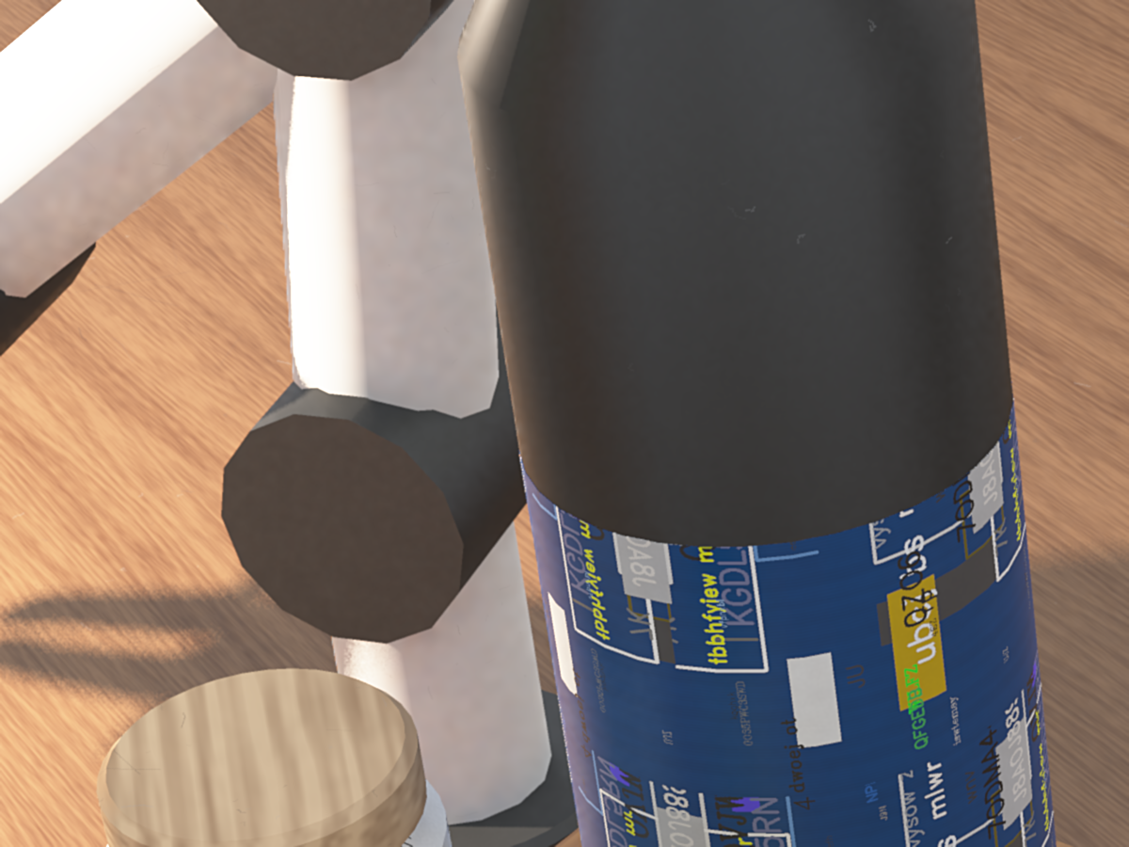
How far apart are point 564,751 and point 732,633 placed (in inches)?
41.32

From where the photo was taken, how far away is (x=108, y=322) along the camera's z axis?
7.457 feet

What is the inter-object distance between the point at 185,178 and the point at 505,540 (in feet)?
2.300

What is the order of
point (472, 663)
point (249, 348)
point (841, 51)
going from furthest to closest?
1. point (249, 348)
2. point (472, 663)
3. point (841, 51)

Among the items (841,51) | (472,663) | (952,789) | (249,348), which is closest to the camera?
(841,51)

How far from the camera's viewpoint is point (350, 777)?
2.592 ft

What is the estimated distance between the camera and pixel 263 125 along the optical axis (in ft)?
8.033

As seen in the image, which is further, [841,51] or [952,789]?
[952,789]

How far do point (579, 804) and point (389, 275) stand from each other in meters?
0.841

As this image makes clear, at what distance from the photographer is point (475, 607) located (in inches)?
68.70

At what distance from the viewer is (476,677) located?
5.768ft

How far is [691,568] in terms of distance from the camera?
77.1 cm

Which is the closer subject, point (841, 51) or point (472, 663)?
point (841, 51)

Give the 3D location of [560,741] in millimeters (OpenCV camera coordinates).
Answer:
(-2, 128, 1828)

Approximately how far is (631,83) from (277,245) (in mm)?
1600

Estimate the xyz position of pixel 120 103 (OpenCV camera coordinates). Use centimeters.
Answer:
(-16.2, -11.7, 165.5)

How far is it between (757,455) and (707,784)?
0.227 feet

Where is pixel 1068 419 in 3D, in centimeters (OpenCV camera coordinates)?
(22.9, -0.2, 206.5)

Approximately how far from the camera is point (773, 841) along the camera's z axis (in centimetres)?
79.7

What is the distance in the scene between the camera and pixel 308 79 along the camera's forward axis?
1.625m

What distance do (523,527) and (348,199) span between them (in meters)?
0.425

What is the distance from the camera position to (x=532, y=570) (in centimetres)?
201.2
